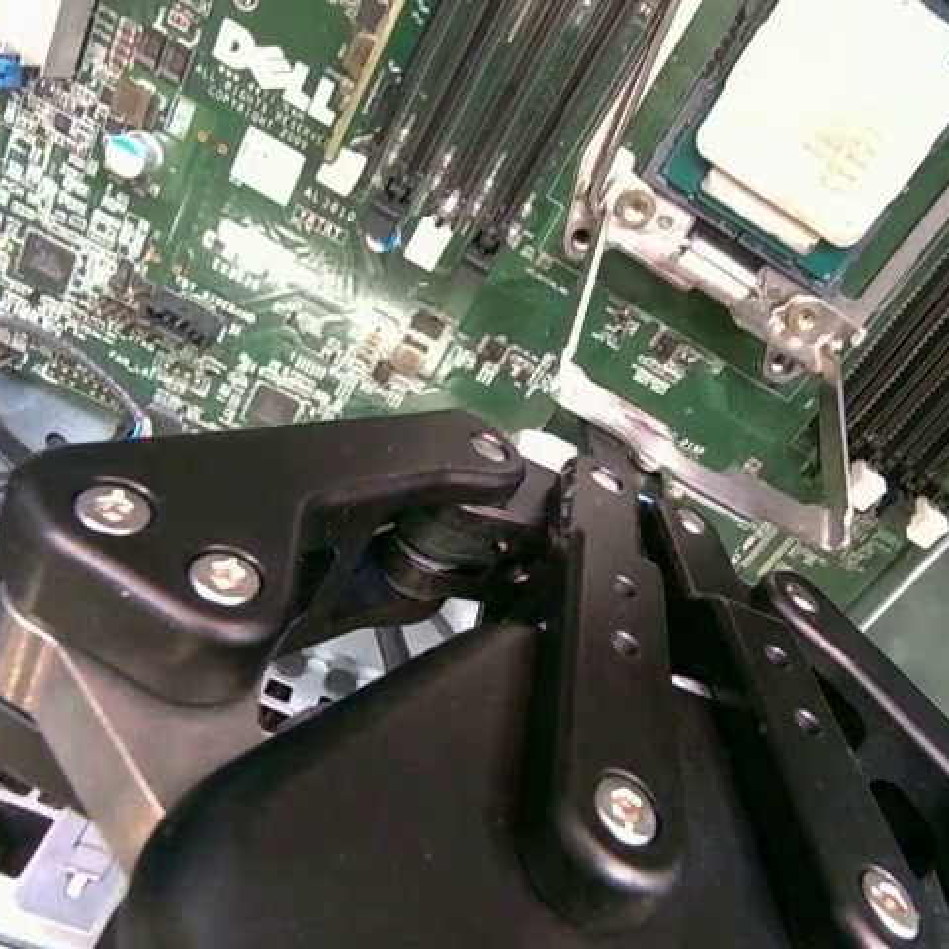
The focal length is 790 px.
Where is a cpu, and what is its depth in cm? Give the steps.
Pixel: (835, 107)
Edge pixels: (743, 50), (917, 171)
Span in pixels = √((917 - 743)² + (171 - 50)²) = 212 px
Physical span ≈ 4.4 cm
Depth = focal length × physical span / span in pixels = 790 × 4.4 / 212 = 16.4 cm
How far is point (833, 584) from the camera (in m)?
0.218
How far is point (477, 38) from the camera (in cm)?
15.4
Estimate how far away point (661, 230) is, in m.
0.169
